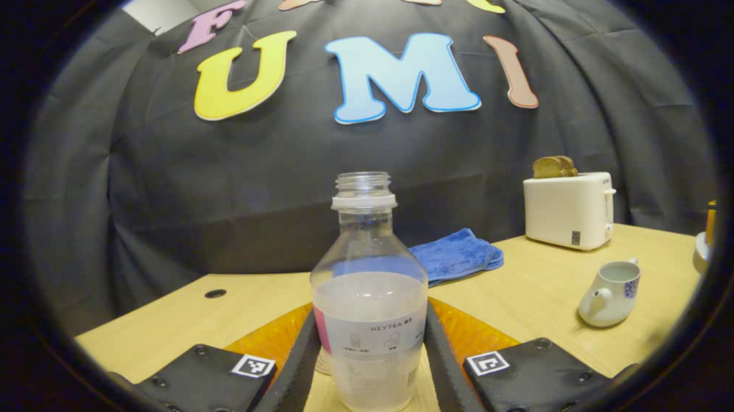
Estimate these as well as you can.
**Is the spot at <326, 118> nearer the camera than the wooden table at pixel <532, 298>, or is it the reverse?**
The wooden table at pixel <532, 298>.

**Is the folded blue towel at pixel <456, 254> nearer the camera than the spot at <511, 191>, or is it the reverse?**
The folded blue towel at pixel <456, 254>.

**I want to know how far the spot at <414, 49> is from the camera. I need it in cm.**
Around 44.3 centimetres.

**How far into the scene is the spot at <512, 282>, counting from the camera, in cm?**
Around 30.0 centimetres.

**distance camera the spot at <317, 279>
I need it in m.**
Around 0.105 metres.

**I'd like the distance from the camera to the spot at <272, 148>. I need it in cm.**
Around 46.2 centimetres.

